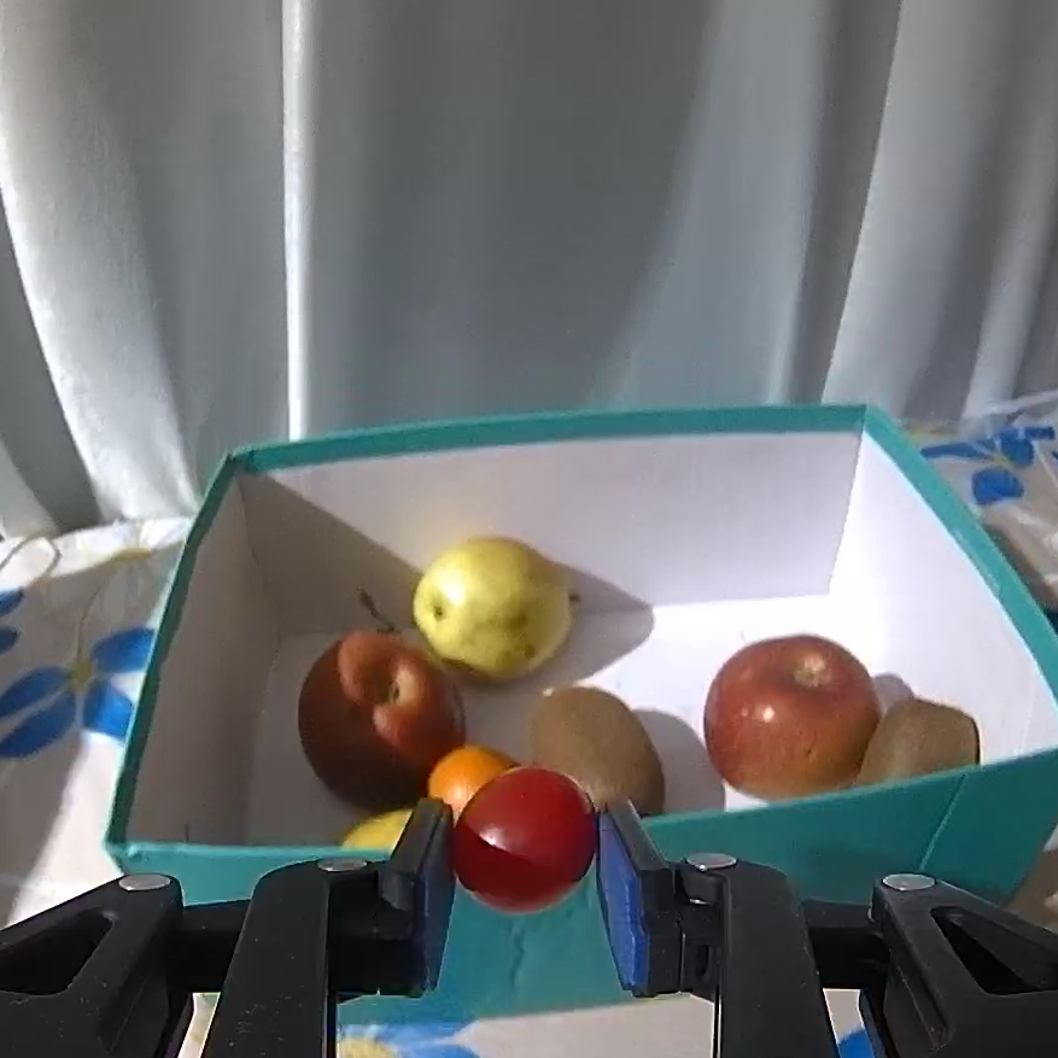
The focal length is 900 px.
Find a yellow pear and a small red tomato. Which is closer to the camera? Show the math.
Yellow pear: pixel (492, 607), depth ≈ 37.1 cm
Small red tomato: pixel (522, 835), depth ≈ 13.3 cm
Comparison: 13.3 < 37.1
Closer to the camera: small red tomato
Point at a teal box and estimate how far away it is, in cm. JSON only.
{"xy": [866, 831], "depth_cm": 22.6}
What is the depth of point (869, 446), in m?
0.38
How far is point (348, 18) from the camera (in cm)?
34.5
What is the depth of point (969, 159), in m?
0.45
